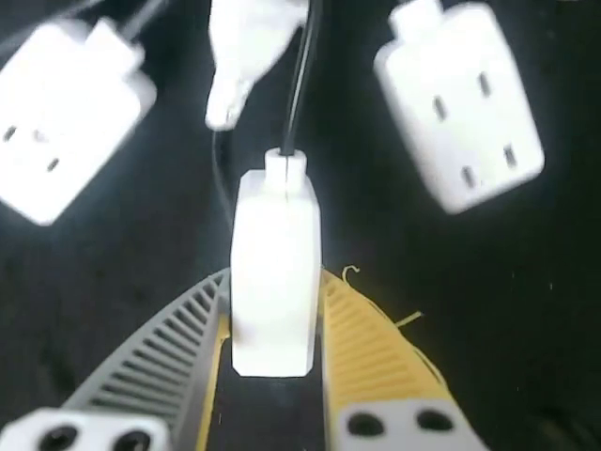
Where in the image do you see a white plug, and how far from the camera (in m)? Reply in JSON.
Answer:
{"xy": [274, 235], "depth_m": 0.111}

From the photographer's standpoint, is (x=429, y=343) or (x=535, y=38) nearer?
(x=535, y=38)

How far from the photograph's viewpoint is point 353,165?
0.133m

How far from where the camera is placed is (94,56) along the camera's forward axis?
0.348 ft

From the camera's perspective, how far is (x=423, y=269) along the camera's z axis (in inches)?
6.08

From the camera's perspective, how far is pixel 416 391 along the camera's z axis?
0.083 metres

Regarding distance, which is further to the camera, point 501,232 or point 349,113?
point 501,232

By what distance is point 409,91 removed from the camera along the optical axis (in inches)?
4.26

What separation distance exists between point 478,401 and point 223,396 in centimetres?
11.3

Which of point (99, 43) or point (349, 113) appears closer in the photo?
point (99, 43)

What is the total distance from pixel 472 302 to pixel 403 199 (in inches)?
2.16

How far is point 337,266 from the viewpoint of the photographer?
0.152 m

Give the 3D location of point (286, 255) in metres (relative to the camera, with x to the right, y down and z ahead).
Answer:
(-0.001, 0.009, 0.111)

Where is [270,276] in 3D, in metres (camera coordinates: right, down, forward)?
(-0.005, 0.015, 0.112)

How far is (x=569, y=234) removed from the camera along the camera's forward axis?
14.9 centimetres

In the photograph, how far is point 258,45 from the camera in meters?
0.113

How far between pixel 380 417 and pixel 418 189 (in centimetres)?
8.1

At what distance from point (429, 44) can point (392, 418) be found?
8.1 cm
